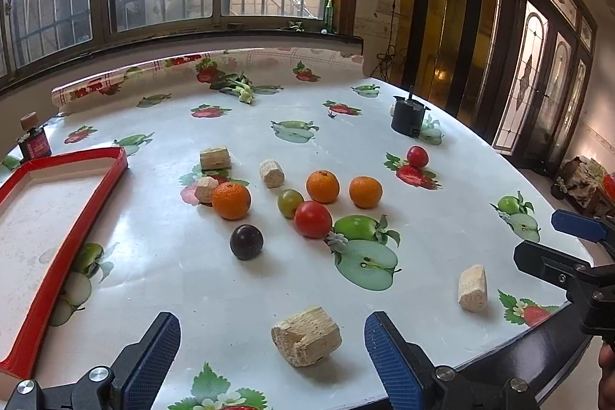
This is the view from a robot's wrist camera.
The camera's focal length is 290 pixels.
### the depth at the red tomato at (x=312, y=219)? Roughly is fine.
24 cm.

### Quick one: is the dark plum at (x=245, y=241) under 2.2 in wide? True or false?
True.

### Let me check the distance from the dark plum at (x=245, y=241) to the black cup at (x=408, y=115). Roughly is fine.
40 cm.

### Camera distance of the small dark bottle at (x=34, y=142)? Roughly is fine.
34 cm.

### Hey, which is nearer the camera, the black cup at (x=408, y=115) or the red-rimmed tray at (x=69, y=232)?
The red-rimmed tray.

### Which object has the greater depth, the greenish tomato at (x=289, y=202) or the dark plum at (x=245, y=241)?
The greenish tomato.

